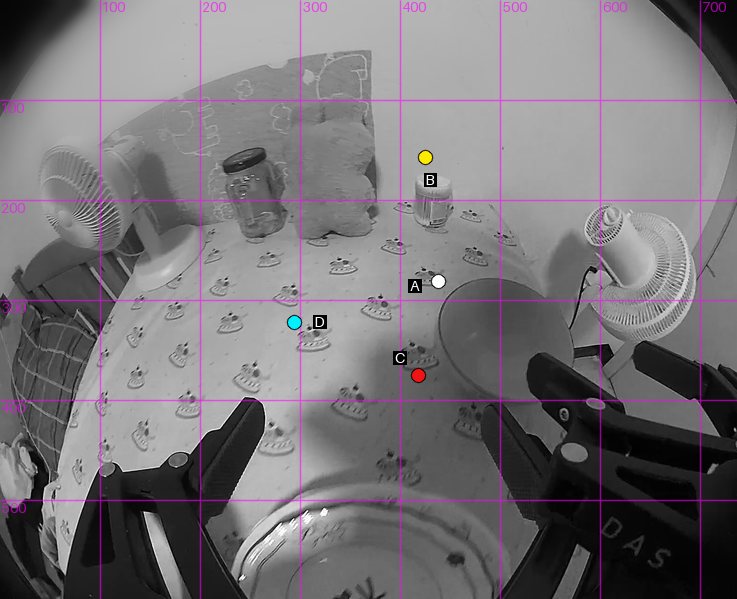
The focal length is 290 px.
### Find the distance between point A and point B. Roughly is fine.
24 cm

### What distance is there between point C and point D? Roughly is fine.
15 cm

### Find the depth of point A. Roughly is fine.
35 cm

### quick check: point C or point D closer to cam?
Point C

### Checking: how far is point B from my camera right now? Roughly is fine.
44 cm

